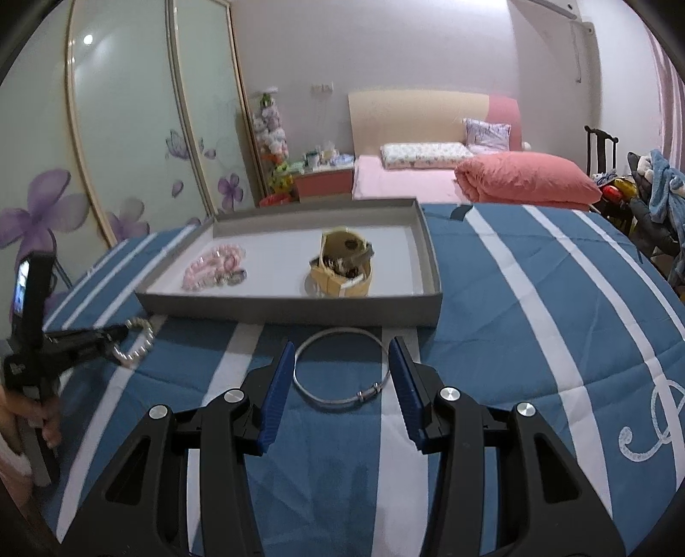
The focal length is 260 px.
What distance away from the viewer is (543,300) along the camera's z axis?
0.198 m

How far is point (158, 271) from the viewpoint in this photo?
0.283m

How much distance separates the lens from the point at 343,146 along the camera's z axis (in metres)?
2.005

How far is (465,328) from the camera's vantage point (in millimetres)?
191

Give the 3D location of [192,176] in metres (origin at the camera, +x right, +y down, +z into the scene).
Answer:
(-0.900, -0.610, 1.321)

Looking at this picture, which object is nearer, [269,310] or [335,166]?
[269,310]

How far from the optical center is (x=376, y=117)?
5.858ft

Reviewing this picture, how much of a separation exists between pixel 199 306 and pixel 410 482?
0.223 m

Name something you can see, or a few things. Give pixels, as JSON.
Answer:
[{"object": "silver bangle", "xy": [341, 371]}]

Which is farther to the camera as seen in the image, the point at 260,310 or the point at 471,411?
the point at 260,310

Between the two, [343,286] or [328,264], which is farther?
[328,264]

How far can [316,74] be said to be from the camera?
5.441 ft

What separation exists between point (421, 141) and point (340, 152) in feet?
2.208

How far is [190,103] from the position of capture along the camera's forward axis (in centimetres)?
116.0

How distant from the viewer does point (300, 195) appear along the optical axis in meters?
1.968

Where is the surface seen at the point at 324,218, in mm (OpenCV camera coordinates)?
(-24, -83, 363)

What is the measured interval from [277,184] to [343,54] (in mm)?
1244

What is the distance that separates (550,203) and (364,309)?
1.182 meters
